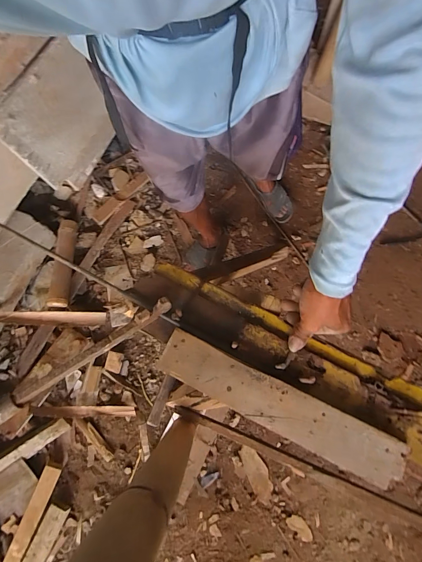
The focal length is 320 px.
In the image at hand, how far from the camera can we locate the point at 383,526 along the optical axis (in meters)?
1.054

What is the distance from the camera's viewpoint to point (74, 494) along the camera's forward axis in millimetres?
1087

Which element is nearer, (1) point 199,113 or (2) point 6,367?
(1) point 199,113

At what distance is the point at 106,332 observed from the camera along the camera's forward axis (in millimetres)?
1214

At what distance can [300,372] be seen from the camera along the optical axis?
0.443 m

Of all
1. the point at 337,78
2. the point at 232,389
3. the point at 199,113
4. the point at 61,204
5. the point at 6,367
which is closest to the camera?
the point at 337,78

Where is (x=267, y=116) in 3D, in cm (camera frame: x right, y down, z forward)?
(10.7, -31.1, 60.6)

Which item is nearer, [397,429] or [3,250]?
[397,429]

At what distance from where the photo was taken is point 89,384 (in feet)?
3.839

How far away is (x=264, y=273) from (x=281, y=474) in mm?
726

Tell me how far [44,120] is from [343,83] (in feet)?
3.725

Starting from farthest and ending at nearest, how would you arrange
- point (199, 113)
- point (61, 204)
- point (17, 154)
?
point (61, 204) → point (17, 154) → point (199, 113)

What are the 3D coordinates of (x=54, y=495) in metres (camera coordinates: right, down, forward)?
(-0.518, 0.711, 1.063)

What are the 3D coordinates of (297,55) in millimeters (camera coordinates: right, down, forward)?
(125, -324, 463)

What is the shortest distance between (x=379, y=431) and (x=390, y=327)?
3.073 ft

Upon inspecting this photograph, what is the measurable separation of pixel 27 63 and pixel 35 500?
1.456m

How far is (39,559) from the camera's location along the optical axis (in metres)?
1.024

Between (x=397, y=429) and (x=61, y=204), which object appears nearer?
(x=397, y=429)

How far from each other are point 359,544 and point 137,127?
1.385 metres

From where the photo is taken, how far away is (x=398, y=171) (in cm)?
30.5

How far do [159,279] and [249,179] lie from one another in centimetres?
100.6

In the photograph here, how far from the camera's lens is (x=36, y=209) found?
145.4 cm

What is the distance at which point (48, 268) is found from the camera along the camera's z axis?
4.143 feet
